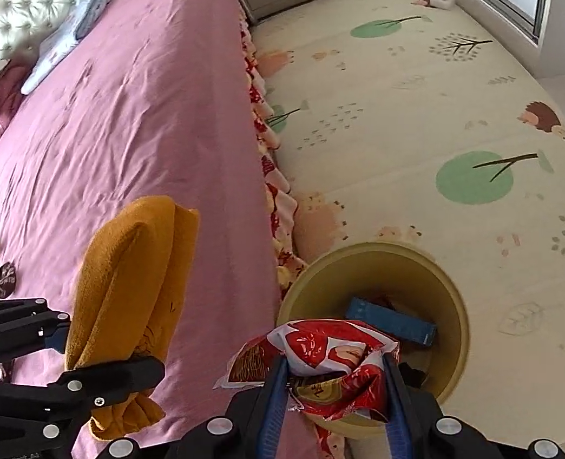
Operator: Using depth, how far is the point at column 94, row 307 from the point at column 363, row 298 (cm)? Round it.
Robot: My estimate is 61 centimetres.
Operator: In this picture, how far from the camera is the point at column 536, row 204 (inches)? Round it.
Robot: Roughly 25 inches from the viewpoint.
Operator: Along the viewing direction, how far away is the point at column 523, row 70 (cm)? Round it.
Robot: It's 80 centimetres away.
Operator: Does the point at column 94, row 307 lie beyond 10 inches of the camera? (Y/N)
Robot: N
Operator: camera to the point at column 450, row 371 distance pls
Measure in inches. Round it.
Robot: Roughly 16 inches from the viewpoint.
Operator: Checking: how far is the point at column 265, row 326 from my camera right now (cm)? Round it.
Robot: Somewhere near 41 centimetres.
